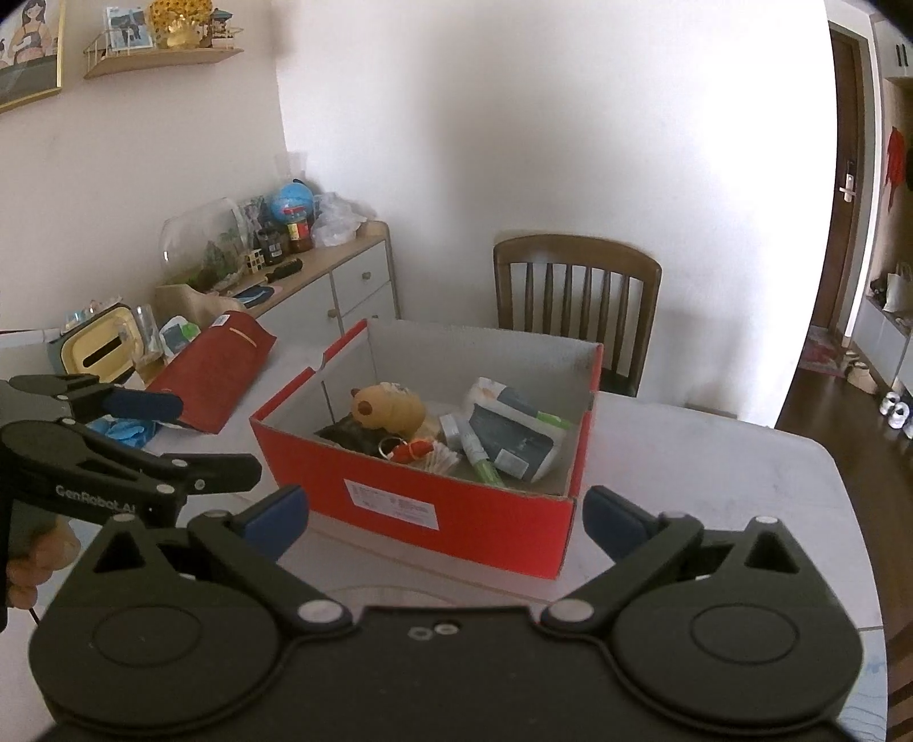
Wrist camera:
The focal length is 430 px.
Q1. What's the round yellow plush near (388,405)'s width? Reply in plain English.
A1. 43 mm wide.

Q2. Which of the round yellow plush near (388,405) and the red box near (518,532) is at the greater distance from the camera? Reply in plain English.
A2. I'd go with the round yellow plush.

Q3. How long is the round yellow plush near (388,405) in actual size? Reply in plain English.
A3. close to 71 mm

